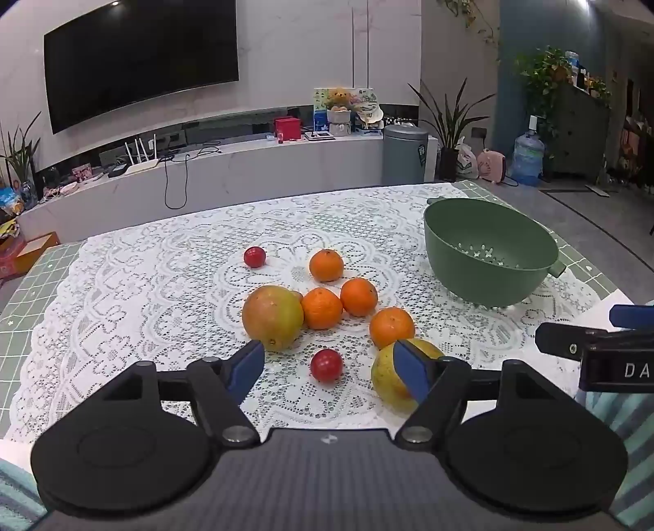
The width across the red cherry tomato at (325,366) works out to 31 mm.
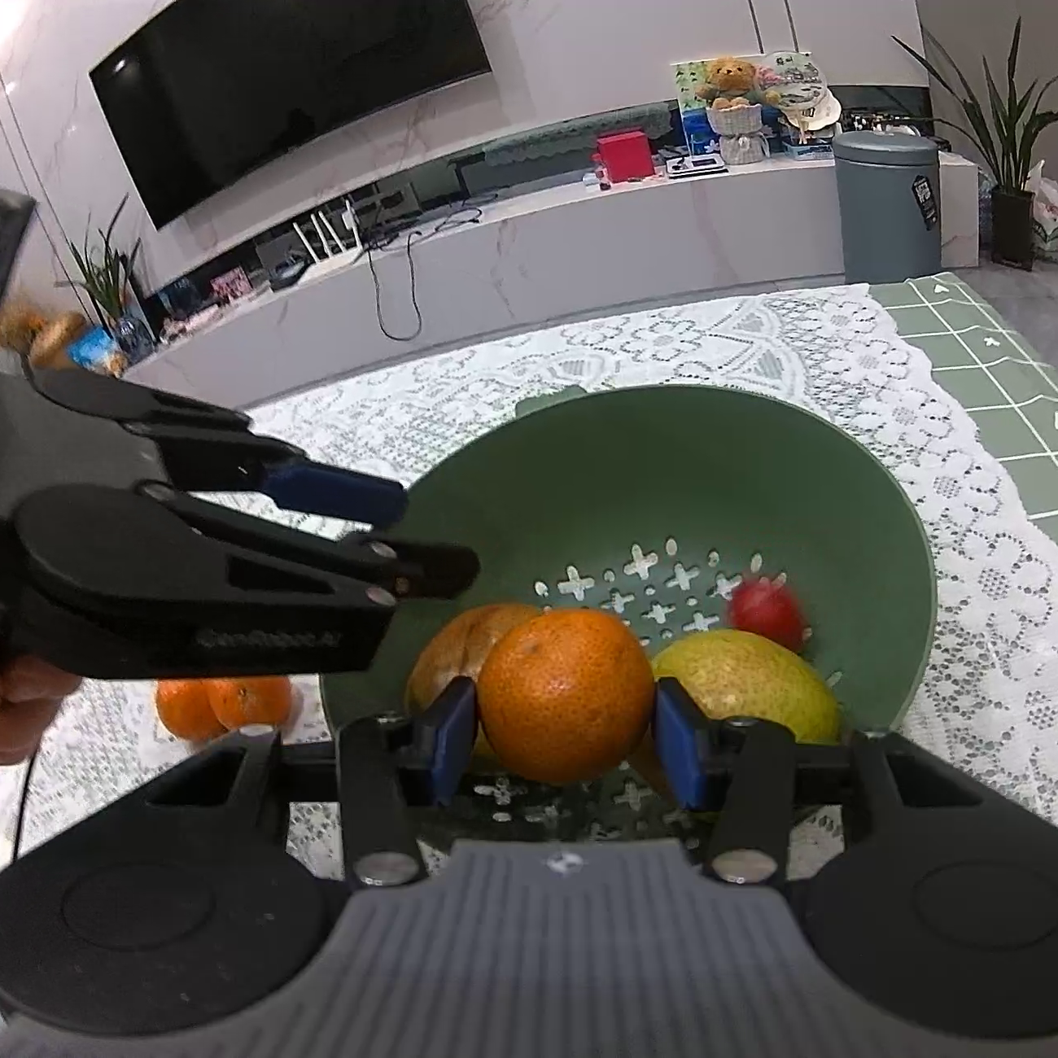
The width across the orange at (565,688) works out to 41 mm.
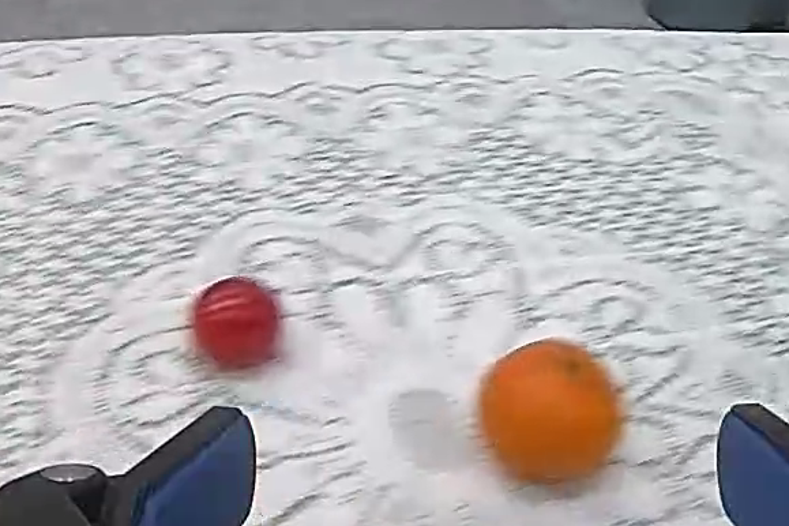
The width across the large orange-brown fruit at (551,419) works out to 42 mm.
